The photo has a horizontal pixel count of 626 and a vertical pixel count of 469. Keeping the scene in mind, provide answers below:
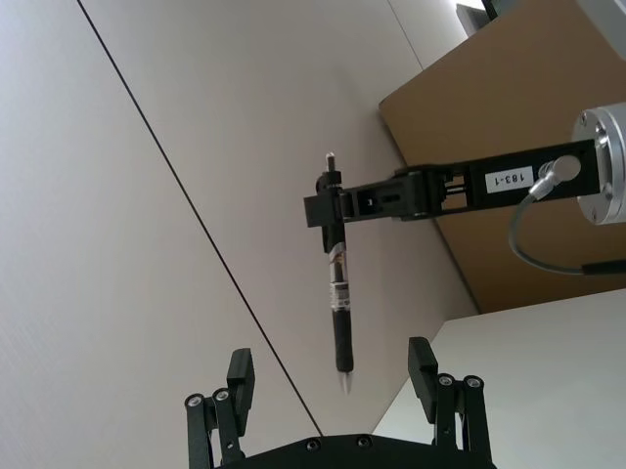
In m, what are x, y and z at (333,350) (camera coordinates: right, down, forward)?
(0.029, 0.190, 0.602)

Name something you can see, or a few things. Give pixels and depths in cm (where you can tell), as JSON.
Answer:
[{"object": "brown panel", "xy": [514, 107], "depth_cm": 72.5}, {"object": "pen", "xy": [337, 302]}]

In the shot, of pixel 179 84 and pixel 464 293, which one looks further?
pixel 464 293

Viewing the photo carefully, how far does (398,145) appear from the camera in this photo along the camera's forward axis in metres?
0.893

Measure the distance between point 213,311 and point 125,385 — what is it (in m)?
0.129

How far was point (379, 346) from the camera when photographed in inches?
26.59

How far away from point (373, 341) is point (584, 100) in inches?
21.88

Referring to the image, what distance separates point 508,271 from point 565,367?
0.318 m

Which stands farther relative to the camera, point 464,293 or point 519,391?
point 464,293

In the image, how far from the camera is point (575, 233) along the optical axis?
0.737 m

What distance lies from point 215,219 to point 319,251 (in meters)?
0.192

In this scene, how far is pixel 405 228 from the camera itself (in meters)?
0.851

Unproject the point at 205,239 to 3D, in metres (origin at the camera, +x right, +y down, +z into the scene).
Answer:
(-0.146, 0.015, 0.518)

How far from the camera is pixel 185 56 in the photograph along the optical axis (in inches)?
22.97

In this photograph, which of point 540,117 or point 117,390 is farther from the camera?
point 540,117

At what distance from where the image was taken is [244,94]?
2.105 feet

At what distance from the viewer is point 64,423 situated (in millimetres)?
353

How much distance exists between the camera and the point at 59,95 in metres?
0.446
